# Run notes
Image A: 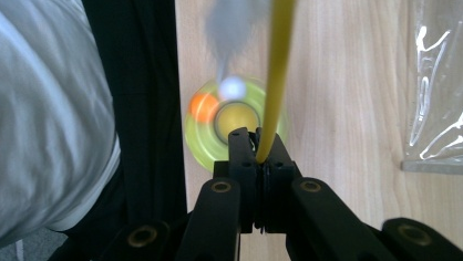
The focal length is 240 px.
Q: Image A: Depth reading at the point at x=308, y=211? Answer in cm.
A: 6.3 centimeters
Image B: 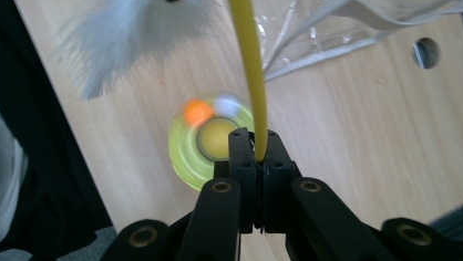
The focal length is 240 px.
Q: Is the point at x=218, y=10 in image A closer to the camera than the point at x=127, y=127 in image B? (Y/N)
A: Y
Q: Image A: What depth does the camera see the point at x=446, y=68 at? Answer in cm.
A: 26.2 centimeters
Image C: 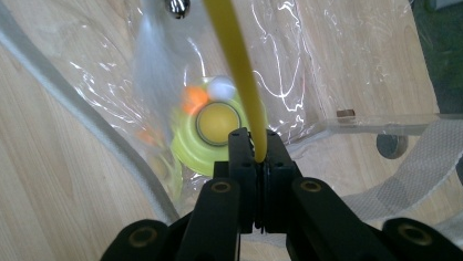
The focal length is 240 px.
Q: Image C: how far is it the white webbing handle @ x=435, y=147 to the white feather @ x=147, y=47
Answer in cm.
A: 27.1 centimeters
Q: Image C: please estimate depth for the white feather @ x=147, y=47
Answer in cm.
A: 27.1 centimeters
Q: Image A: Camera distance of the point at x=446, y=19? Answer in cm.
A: 25.9 centimeters
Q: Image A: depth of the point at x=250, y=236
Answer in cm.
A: 25.7 centimeters
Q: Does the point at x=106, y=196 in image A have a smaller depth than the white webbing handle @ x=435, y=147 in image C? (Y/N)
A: N
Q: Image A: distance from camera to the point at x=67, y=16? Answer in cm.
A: 26.5 centimeters
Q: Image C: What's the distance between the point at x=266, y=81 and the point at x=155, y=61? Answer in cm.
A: 13.1 centimeters
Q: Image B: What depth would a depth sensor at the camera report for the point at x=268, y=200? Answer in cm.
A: 8.2 centimeters
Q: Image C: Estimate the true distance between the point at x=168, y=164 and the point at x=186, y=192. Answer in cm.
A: 4.1 centimeters
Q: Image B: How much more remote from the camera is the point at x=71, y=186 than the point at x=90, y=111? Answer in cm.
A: 5.1 centimeters
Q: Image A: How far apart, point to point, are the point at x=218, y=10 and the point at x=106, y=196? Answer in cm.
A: 25.7 centimeters
